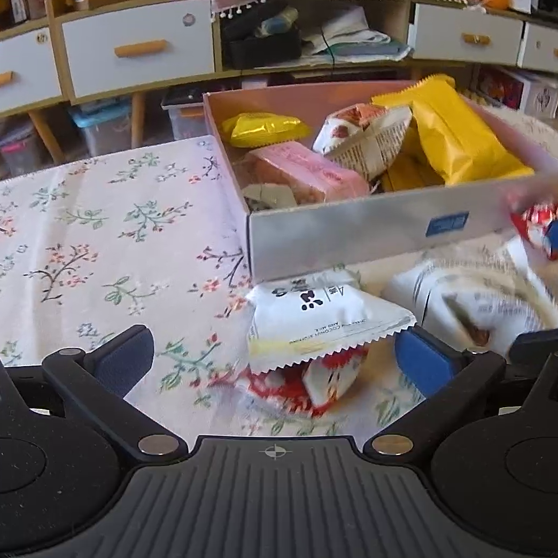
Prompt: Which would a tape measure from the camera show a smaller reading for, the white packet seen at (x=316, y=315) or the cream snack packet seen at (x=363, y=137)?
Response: The white packet

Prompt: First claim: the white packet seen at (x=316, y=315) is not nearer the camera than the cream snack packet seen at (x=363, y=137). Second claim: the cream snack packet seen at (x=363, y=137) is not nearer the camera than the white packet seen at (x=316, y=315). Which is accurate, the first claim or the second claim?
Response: The second claim

